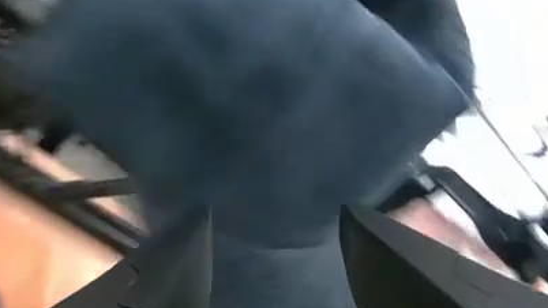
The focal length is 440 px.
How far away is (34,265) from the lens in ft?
1.65

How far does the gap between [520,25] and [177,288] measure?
236.0cm

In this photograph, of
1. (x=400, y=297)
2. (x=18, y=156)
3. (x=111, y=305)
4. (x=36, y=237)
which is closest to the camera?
(x=111, y=305)

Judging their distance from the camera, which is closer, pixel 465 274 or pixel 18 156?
pixel 465 274

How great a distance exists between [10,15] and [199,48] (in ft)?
3.26

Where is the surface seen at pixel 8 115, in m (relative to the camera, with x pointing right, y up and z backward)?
(-0.361, 0.052, -0.564)

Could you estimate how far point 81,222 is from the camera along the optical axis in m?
0.65

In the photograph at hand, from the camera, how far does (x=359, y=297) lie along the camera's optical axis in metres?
0.10

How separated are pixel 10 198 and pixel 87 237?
0.13 meters

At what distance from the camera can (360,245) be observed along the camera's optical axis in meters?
0.09

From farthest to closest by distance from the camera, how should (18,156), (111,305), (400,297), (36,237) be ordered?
(18,156)
(36,237)
(400,297)
(111,305)

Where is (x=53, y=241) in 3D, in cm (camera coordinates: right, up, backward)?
(-29.8, -11.9, -57.2)

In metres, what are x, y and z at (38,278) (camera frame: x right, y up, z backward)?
(-0.271, -0.144, -0.487)

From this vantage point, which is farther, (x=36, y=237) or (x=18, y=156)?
(x=18, y=156)

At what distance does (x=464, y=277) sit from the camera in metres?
0.07

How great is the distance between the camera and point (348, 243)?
0.334 feet

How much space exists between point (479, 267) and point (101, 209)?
2.435 ft

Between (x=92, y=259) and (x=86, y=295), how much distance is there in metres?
0.61

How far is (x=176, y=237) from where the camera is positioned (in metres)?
0.08

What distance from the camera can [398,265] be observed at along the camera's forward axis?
78mm

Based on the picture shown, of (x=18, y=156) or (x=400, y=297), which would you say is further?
(x=18, y=156)

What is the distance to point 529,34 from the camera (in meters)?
2.07
